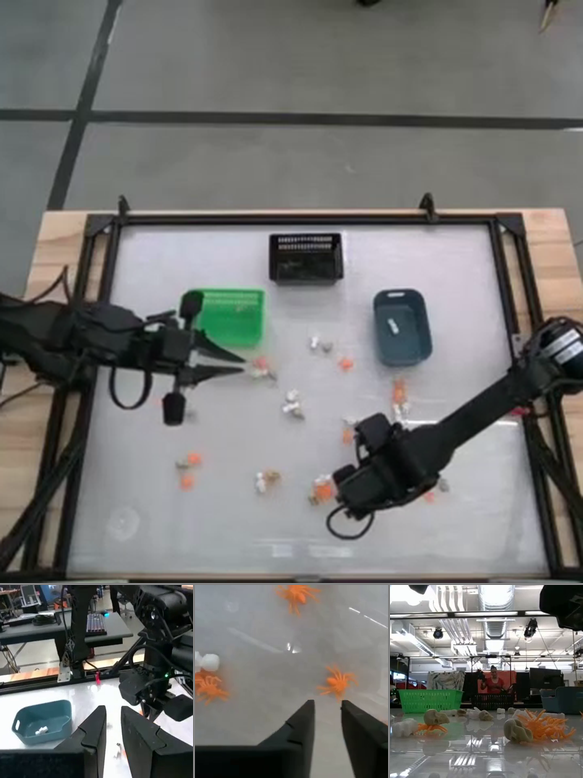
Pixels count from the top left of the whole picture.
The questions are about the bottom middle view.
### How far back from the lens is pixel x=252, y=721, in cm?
16.5 centimeters.

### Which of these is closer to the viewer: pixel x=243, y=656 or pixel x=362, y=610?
Pixel x=362, y=610.

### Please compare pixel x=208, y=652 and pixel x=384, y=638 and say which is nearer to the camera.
Pixel x=384, y=638.

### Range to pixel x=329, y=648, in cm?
14.0 centimeters.

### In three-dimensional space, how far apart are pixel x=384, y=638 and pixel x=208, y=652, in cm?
14.5 centimeters.

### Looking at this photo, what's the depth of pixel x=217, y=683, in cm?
15.7 centimeters.

